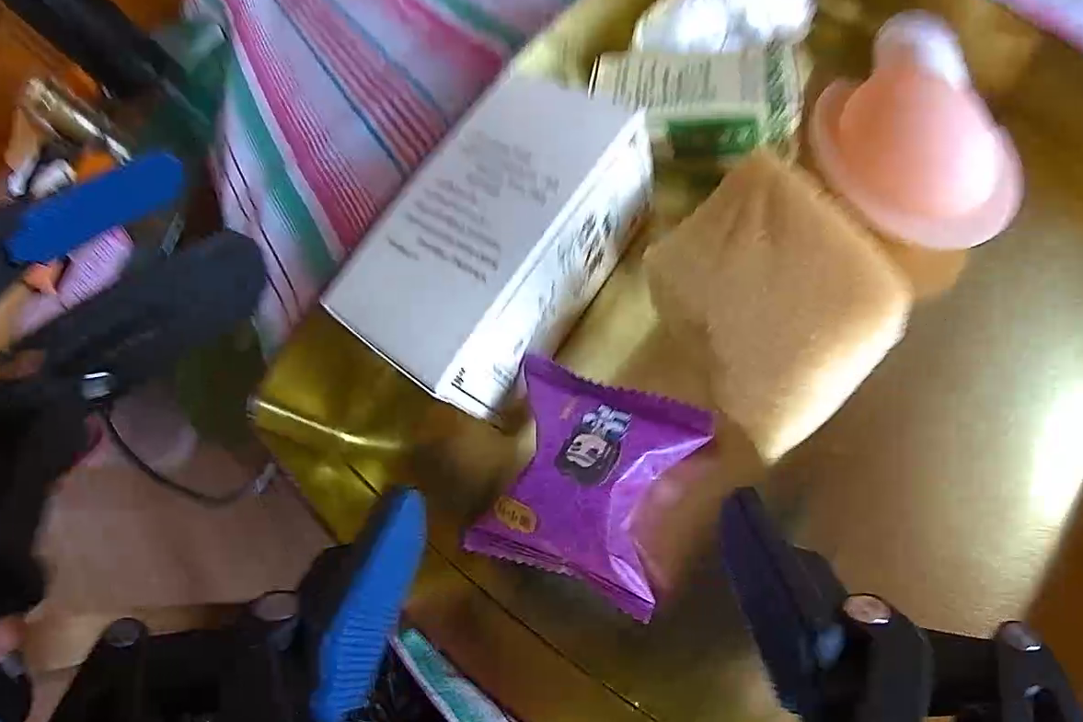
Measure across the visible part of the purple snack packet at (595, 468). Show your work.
Physical size ~ 5.1 cm
Edges: (559, 574), (623, 388)
Size in the image = sqrt((623 - 559)**2 + (574 - 388)**2) = 197 px
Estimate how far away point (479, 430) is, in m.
0.184
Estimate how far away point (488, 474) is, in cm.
17.8
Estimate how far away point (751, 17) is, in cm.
17.6
